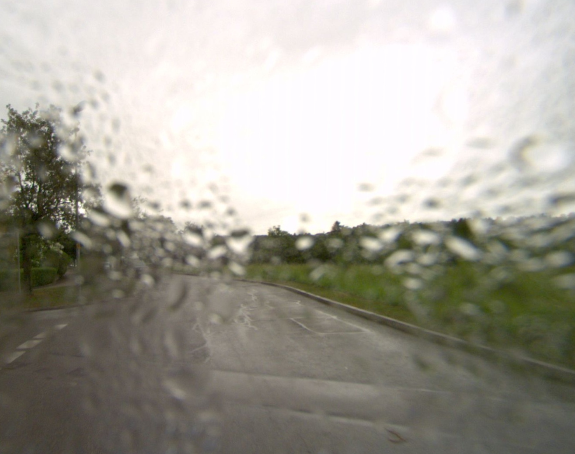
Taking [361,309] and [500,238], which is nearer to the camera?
[361,309]

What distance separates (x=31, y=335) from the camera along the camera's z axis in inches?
303

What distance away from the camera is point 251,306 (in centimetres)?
1200

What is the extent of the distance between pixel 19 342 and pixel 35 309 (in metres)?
6.14

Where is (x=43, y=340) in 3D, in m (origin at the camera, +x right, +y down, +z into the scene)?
(-5.09, 2.36, 7.21)

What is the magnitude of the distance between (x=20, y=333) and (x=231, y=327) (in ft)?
16.3

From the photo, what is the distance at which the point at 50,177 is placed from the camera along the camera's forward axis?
13.1 m

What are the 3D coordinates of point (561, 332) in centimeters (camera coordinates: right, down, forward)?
(387, 161, 702)

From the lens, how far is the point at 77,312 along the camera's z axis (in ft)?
39.3

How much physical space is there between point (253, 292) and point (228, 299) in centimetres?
271

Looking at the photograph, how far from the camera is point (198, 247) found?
203 ft

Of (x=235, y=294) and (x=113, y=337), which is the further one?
(x=235, y=294)

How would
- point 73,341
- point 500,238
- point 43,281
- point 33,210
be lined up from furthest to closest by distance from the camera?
1. point 500,238
2. point 43,281
3. point 33,210
4. point 73,341

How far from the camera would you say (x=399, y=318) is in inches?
372

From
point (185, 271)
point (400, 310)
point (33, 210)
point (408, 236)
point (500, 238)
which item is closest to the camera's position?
point (400, 310)

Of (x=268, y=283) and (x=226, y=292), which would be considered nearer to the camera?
(x=226, y=292)

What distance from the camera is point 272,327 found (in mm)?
8398

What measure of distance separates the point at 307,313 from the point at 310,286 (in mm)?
7902

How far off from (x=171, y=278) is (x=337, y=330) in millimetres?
25284

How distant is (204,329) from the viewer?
868 centimetres

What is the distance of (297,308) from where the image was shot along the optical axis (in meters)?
11.6

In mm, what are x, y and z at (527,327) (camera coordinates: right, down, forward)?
(3795, 1706, 7720)

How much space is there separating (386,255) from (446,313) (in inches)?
2290
